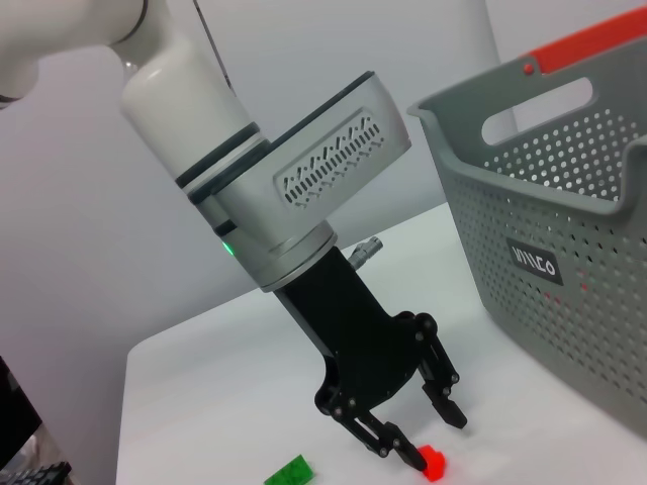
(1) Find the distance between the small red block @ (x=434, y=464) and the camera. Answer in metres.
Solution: about 0.394 metres
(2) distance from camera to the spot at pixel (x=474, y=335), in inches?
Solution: about 20.8 inches
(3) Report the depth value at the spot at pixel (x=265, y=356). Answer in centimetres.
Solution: about 63.6 centimetres
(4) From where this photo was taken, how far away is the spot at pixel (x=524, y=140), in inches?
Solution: about 22.0 inches
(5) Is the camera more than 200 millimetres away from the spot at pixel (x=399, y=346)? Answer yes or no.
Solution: yes
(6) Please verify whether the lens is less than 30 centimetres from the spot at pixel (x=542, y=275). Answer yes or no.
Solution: no
